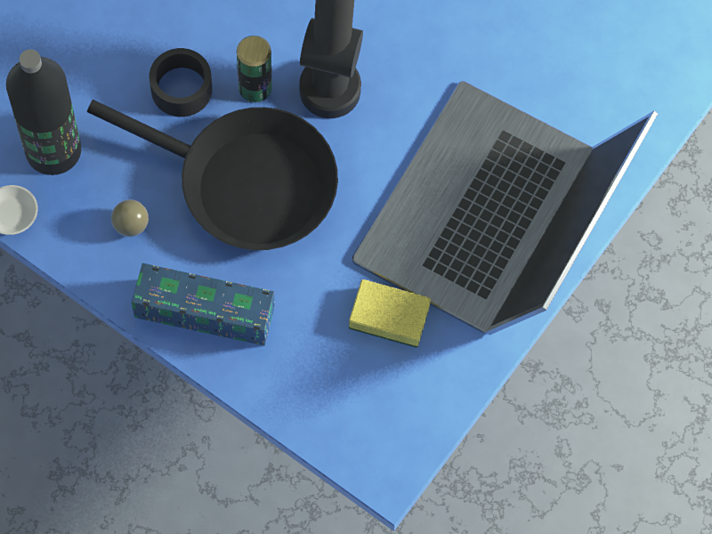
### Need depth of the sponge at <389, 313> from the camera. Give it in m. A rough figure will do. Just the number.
3.2

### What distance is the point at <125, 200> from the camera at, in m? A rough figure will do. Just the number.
3.2

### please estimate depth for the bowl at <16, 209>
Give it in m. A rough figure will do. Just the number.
3.3

